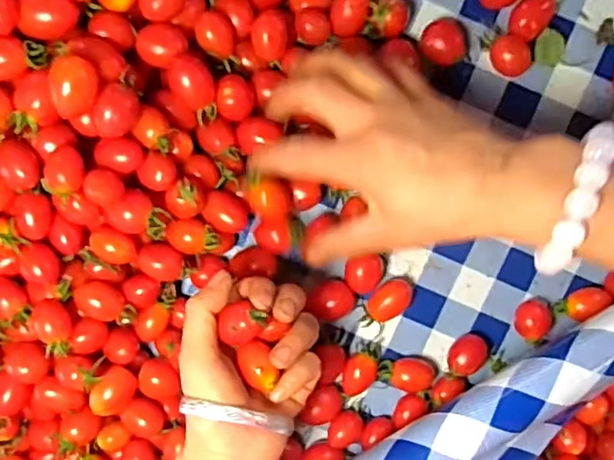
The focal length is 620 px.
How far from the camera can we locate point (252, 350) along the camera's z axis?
359 mm

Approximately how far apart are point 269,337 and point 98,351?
0.12 metres

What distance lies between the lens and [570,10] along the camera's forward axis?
0.45 metres

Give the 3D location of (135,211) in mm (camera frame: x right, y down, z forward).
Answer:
(-104, -8, 378)

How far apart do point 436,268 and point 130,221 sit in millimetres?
209

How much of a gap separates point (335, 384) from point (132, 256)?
0.533 feet

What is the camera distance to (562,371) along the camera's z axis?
340mm

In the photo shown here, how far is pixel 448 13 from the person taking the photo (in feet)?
1.47

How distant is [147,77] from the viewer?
1.333ft

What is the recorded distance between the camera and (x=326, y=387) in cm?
42.0

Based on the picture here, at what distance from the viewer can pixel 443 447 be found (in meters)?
0.34

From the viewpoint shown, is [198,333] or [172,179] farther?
[172,179]

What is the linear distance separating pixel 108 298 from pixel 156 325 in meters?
0.04

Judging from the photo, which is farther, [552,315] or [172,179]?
[552,315]

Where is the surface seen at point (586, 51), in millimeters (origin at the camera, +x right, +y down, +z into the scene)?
(184, -112, 444)

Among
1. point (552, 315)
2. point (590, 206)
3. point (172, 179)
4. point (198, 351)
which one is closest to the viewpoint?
point (590, 206)

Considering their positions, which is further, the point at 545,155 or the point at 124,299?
the point at 124,299

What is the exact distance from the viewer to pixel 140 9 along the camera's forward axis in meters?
0.39

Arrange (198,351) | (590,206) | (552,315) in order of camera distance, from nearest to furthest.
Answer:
(590,206) < (198,351) < (552,315)

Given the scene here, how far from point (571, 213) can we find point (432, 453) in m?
0.15

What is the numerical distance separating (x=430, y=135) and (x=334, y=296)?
0.13 meters

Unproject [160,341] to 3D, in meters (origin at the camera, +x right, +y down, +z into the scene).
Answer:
(-0.099, 0.077, 0.406)

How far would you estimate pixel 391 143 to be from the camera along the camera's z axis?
0.34 metres
